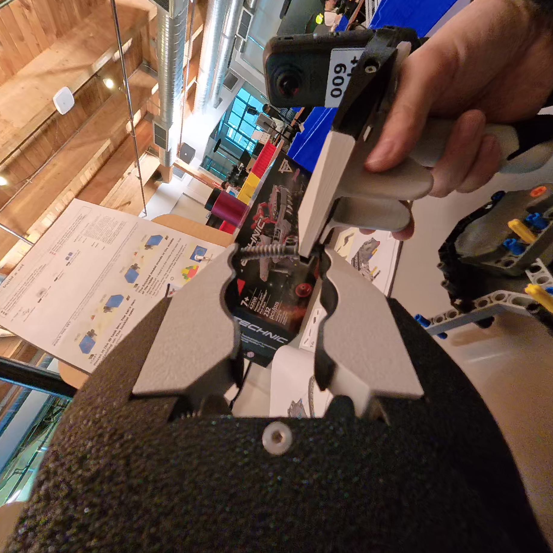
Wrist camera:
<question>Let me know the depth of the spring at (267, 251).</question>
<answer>13.3 cm</answer>
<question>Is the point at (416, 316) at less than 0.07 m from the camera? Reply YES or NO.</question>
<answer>NO</answer>
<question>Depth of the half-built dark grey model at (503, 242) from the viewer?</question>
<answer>12.8 cm</answer>
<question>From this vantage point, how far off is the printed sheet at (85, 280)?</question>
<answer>46.0 cm</answer>
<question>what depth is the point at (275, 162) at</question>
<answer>38.6 cm</answer>
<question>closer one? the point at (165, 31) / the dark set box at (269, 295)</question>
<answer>the dark set box at (269, 295)</answer>
